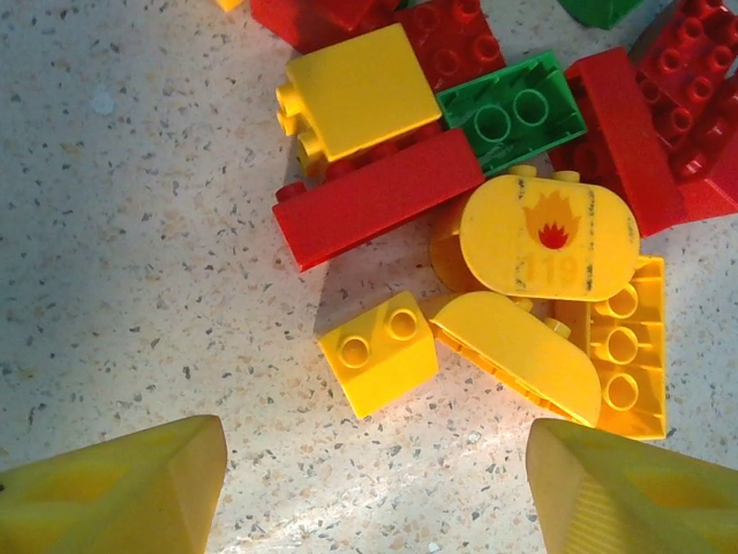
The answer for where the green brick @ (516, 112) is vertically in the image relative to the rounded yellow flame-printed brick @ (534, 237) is up.
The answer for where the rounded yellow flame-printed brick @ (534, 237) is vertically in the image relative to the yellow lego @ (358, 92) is down.
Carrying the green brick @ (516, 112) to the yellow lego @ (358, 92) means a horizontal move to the left in the frame.
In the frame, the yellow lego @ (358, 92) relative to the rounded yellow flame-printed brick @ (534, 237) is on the left.
